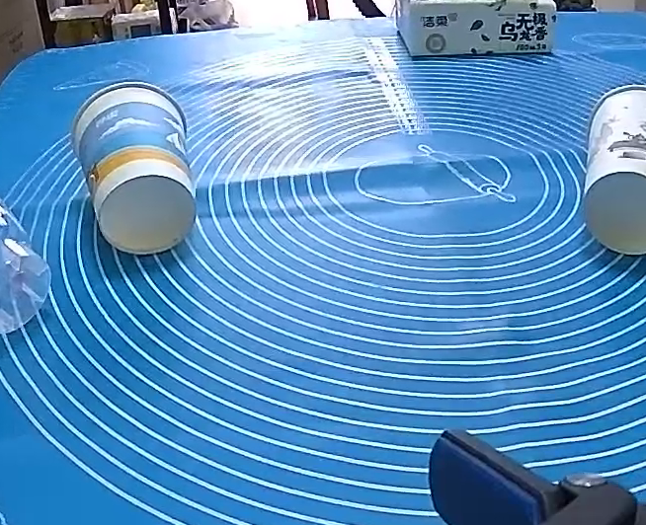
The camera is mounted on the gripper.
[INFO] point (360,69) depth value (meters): 0.56
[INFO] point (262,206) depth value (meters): 0.40
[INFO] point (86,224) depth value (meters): 0.39
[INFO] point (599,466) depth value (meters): 0.24
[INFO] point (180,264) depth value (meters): 0.35
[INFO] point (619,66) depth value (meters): 0.57
